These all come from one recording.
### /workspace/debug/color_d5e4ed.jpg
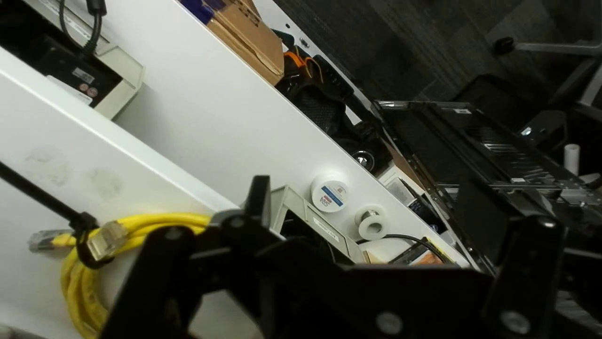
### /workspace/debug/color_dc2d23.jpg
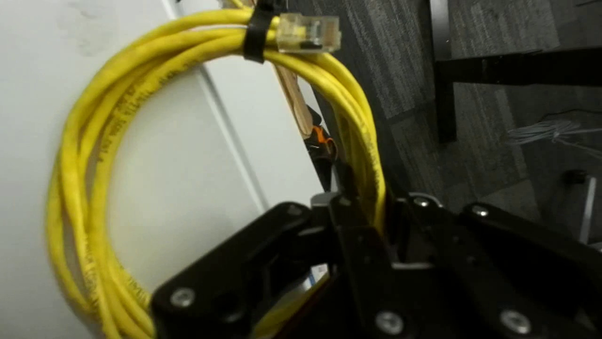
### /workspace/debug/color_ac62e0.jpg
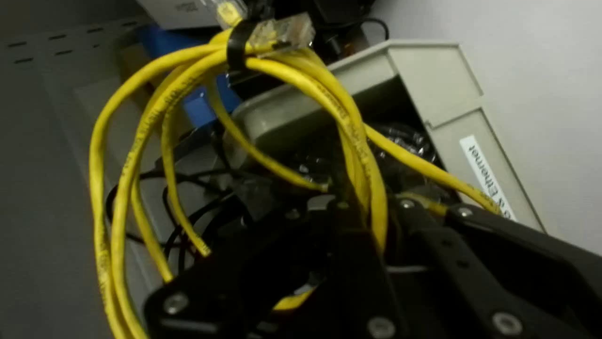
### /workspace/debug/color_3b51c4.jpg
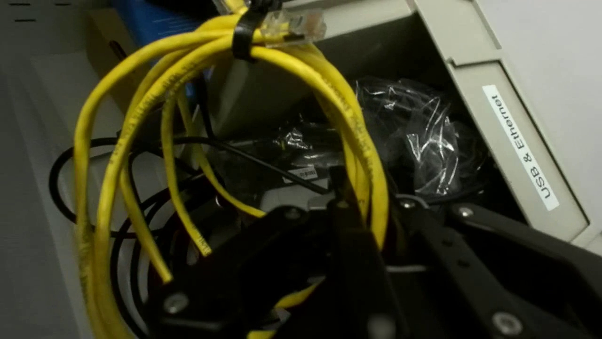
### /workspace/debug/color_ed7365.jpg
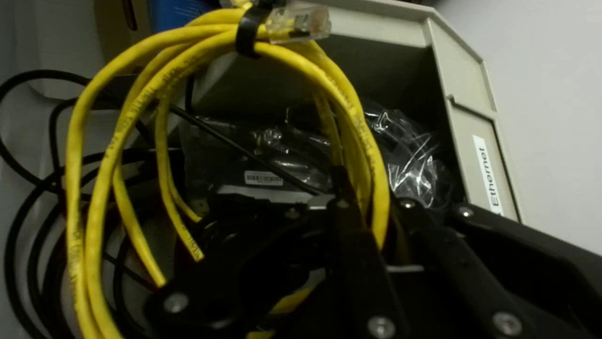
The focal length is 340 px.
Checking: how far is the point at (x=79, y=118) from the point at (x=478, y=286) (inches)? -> Approximately 6.1 inches
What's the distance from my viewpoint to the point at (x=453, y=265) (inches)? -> Approximately 3.4 inches
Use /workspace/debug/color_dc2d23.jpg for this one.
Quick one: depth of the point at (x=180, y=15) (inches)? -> Approximately 5.9 inches
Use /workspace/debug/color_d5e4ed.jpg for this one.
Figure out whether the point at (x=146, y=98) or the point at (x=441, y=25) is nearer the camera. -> The point at (x=146, y=98)
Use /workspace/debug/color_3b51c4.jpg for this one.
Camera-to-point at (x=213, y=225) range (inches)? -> Approximately 11.6 inches
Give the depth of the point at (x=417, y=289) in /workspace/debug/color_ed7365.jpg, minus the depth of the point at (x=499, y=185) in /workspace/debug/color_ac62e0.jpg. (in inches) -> -5.1 inches
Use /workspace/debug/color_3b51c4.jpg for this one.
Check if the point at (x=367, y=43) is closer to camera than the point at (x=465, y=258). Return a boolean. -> False
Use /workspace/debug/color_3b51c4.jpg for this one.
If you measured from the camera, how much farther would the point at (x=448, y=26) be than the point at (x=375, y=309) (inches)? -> Approximately 5.1 inches
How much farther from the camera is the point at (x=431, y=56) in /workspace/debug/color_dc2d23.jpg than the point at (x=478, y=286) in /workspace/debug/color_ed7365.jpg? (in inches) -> 55.7 inches
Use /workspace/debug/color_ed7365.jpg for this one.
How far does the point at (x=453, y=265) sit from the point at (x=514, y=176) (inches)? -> Approximately 5.8 inches
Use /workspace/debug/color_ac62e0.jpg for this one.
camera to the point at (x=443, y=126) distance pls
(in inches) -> Approximately 8.4 inches
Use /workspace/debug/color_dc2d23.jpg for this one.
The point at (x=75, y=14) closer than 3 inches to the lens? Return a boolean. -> False
